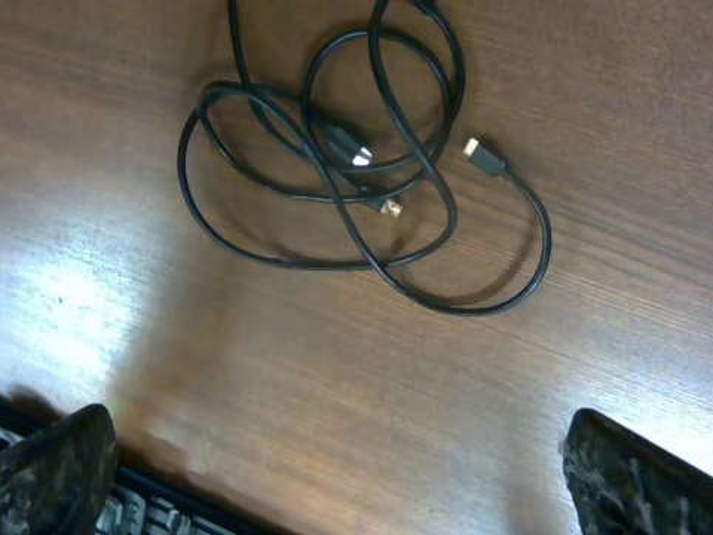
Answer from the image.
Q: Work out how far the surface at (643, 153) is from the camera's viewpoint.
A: Looks like 294 millimetres.
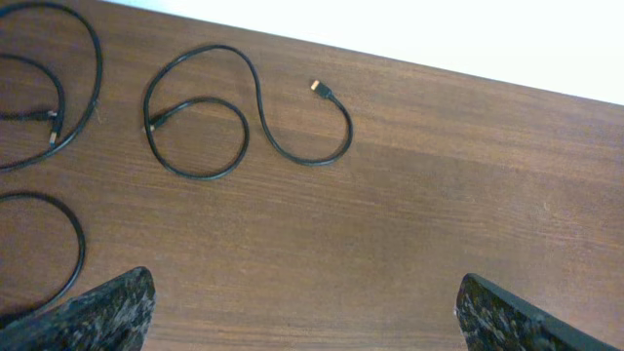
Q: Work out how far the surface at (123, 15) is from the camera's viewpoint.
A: Looks like 442 millimetres.
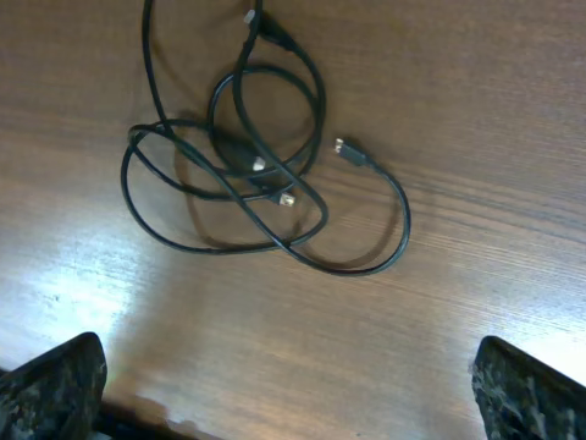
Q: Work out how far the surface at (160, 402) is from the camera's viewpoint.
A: Looks like 456 millimetres.
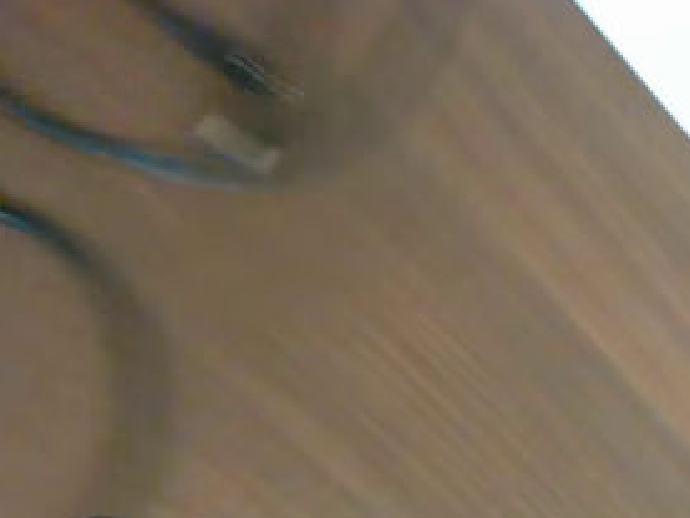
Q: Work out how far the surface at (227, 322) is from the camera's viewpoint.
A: Looks like 314 millimetres.
